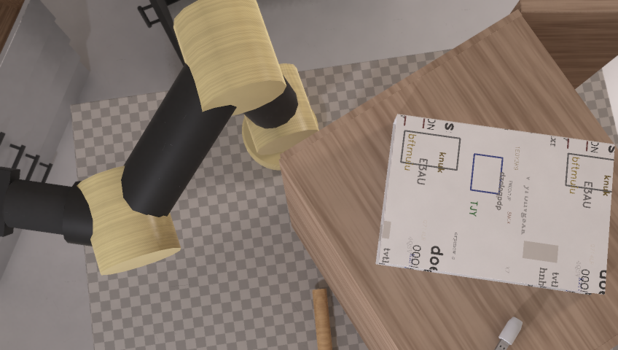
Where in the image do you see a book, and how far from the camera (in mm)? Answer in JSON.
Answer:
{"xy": [497, 205], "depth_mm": 631}

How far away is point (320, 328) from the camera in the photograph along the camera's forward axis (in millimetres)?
1202

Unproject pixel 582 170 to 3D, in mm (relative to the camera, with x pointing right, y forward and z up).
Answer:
(247, 637, 4)

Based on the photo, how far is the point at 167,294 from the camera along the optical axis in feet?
4.054

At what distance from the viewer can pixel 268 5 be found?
216.2cm

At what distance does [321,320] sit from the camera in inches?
47.39

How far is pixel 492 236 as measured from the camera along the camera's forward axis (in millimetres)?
626

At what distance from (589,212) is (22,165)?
1569 millimetres

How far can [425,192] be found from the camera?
24.91 inches

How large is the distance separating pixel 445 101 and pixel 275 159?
1.957 ft

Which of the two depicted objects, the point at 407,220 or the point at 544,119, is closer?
the point at 407,220

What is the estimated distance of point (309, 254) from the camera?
1235 millimetres

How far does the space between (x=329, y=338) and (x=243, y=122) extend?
1.334 ft

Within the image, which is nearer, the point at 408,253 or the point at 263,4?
the point at 408,253

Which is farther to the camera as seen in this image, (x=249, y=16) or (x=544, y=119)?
(x=249, y=16)

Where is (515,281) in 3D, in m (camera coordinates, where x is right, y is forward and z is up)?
(0.181, 0.619, -0.093)

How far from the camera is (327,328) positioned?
1.203 meters

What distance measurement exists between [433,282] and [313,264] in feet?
1.997
